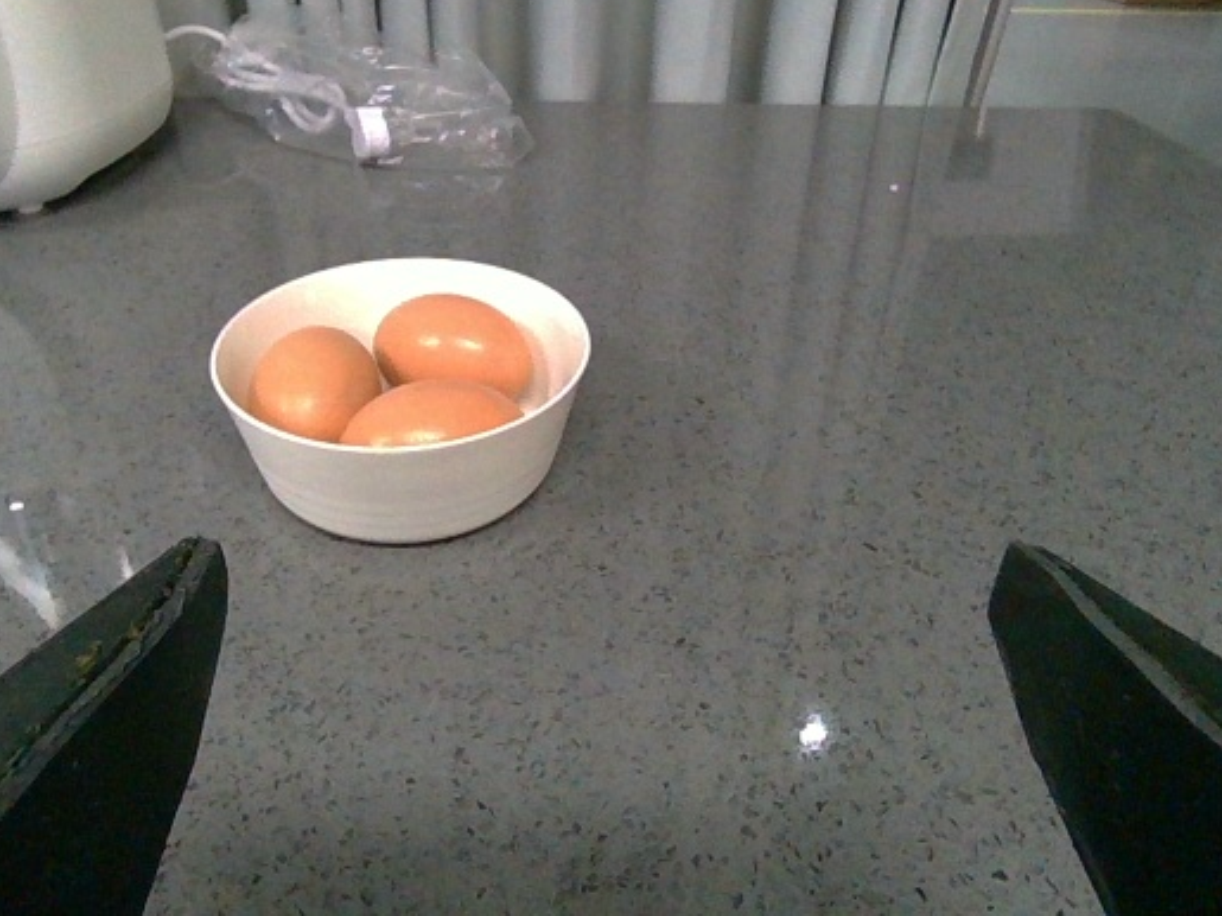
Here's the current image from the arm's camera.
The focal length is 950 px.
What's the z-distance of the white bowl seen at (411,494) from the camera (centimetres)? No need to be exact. Approx. 26 centimetres
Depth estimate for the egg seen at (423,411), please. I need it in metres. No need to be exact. Approx. 0.27 metres
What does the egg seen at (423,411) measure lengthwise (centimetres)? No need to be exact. Approx. 5 centimetres
